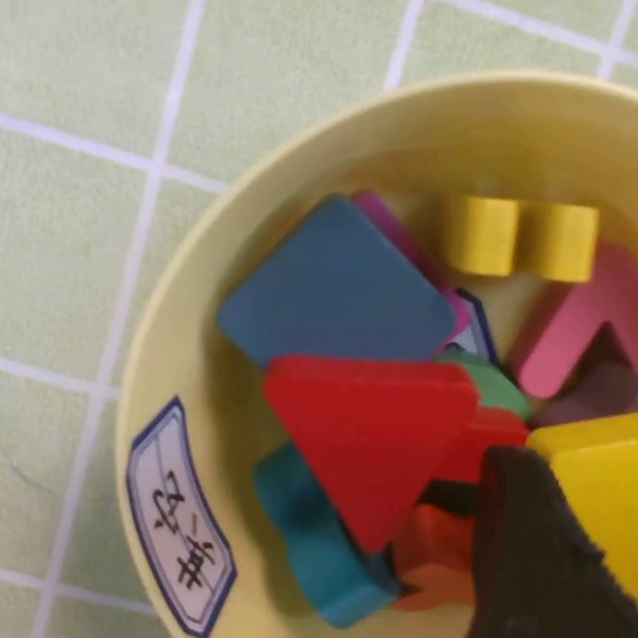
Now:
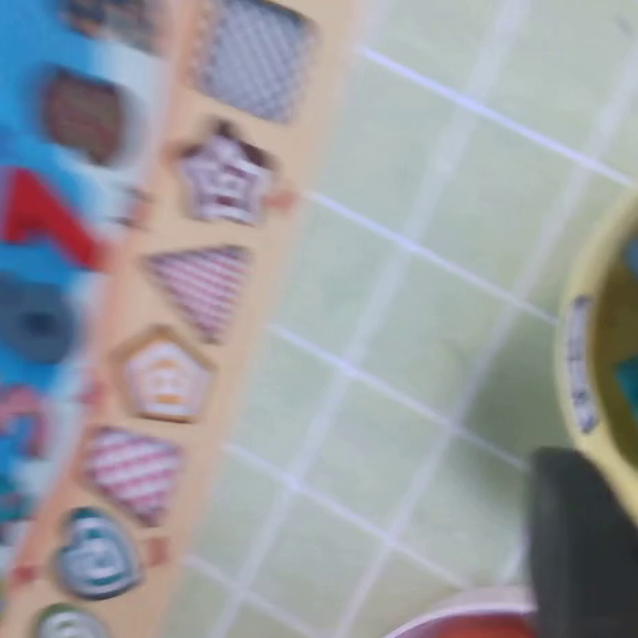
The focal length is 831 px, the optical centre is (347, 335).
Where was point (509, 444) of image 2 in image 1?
[143, 593]
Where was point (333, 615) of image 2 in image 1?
out of view
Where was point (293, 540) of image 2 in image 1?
out of view
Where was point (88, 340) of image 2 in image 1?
out of view
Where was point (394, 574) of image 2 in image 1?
out of view
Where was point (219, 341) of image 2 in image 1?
out of view
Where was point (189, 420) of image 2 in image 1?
out of view
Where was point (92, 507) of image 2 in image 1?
out of view
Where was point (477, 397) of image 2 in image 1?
[78, 540]
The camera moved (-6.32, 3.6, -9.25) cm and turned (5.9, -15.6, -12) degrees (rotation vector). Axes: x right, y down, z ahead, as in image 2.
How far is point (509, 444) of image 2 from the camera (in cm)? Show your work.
Match in image 1: (143, 593)
Lens distortion: small
With the camera's turn undone = (143, 593) rotated by (-5.9, 15.6, 12) degrees = (311, 653)
Disparity in y = 653 - 444 = 209 px
Pixels from centre = 653 - 335 = 318 px
Depth = (focal length × move down - pixels from centre × move ahead) / disparity = (831 × 3.6 - 318 × (-9.25)) / 209 = (2991.6 - (-2941.5)) / 209 = 5933.1 / 209 = 28.4 cm
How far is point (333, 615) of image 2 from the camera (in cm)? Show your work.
Match in image 1: out of view, so can't triangulate
Depth by eye ≈ 30.9 cm
